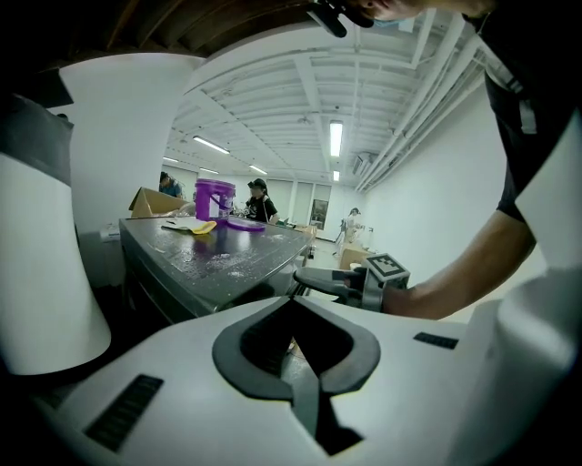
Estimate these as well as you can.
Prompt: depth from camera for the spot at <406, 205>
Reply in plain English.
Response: The camera is separated from the spot at <406, 205> by 188 cm.

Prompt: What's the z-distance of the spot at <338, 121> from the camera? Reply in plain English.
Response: Measured from the camera, the spot at <338, 121> is 155 cm away.

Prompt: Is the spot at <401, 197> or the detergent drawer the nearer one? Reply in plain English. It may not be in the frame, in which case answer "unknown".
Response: unknown

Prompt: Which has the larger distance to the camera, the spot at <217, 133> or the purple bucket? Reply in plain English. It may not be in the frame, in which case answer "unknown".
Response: In this photo, of the spot at <217, 133> and the purple bucket, the more distant one is the spot at <217, 133>.

